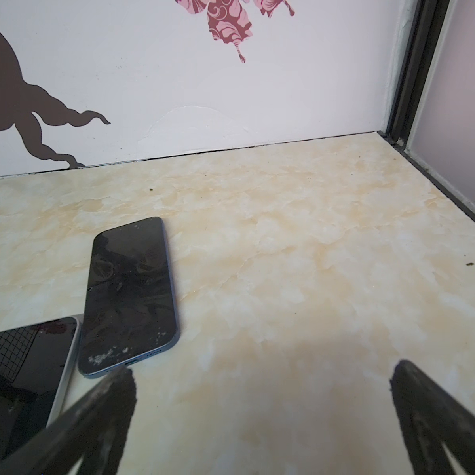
Query: If a cursor that belongs on the white-edged phone at column 12, row 369 sat on the blue-edged phone at column 129, row 287 instead, which way would it be off, right or left?
A: right
B: left
Result: A: right
Query: Knock the blue-edged phone at column 129, row 287 into the white-edged phone at column 12, row 369: which way does the white-edged phone at column 12, row 369 go on camera, left or right?
A: right
B: left
Result: B: left
